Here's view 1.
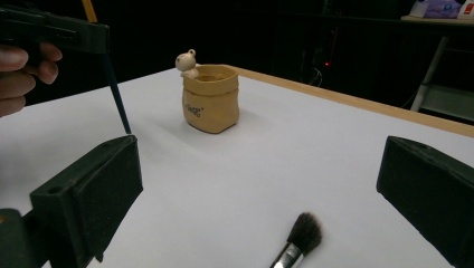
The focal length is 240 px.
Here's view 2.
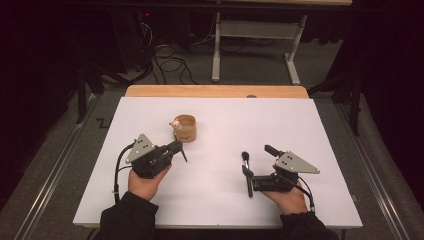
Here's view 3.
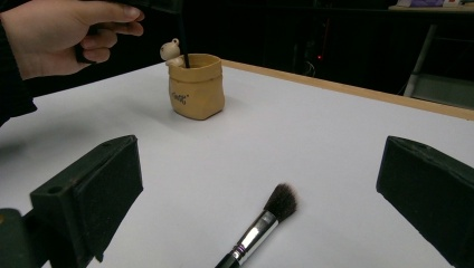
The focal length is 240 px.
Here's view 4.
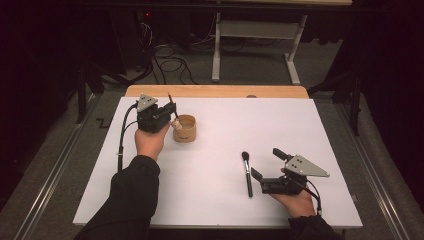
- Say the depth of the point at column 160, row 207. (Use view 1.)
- 228 mm.
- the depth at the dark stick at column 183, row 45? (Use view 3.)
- 341 mm.
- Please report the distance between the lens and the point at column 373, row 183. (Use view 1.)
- 250 mm.
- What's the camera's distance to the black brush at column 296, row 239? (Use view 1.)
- 181 mm.
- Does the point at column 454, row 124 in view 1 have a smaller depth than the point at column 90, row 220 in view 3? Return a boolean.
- False
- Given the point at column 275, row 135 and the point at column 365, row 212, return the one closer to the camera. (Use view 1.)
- The point at column 365, row 212.
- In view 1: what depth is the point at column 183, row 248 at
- 192 mm.
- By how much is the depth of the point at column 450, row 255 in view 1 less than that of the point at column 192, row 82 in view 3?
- 257 mm.
